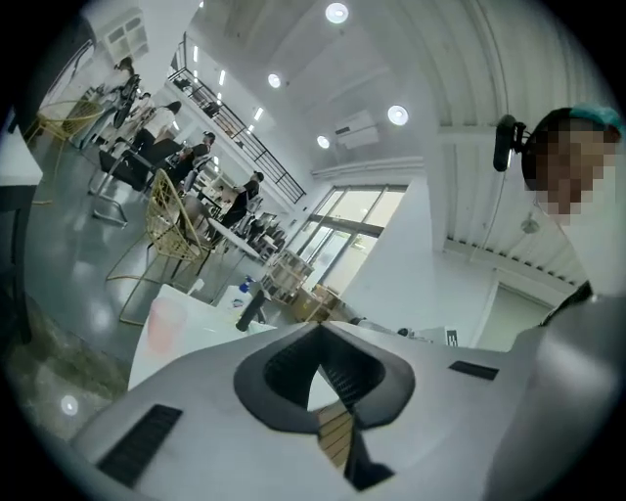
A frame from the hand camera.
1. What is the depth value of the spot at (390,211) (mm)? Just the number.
3677
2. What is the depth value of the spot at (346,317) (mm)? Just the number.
2301
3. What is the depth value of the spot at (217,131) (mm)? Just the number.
3819
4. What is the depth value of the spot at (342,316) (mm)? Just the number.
2355
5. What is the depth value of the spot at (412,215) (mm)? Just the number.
2867
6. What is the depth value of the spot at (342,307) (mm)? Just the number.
2438
